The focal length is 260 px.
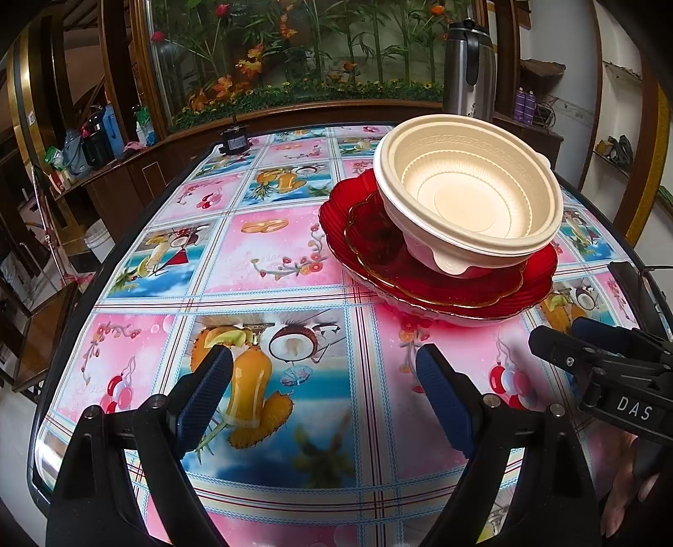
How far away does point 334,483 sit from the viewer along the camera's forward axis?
10.5 centimetres

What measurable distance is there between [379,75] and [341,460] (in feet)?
4.875

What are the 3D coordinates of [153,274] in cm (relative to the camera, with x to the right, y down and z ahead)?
(-18.8, -0.2, 24.3)

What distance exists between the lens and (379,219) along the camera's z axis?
0.248 metres

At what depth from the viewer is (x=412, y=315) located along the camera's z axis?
0.595 feet

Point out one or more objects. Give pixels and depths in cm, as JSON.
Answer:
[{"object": "table", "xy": [269, 253], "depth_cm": 24.6}]

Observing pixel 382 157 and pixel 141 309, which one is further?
pixel 141 309

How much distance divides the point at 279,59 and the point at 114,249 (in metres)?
1.217

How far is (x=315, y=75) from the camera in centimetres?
103.0

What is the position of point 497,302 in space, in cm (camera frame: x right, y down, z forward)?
(11.6, 1.8, 14.3)

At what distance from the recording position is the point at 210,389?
0.086 metres

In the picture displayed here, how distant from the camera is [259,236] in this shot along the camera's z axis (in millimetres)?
268

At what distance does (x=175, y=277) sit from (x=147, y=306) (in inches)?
1.73

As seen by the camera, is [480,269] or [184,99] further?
[184,99]

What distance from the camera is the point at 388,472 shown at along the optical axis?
107mm

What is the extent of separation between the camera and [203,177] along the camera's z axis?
0.433 metres

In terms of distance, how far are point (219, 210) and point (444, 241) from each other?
29.0 cm

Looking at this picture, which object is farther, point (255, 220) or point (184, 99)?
point (184, 99)
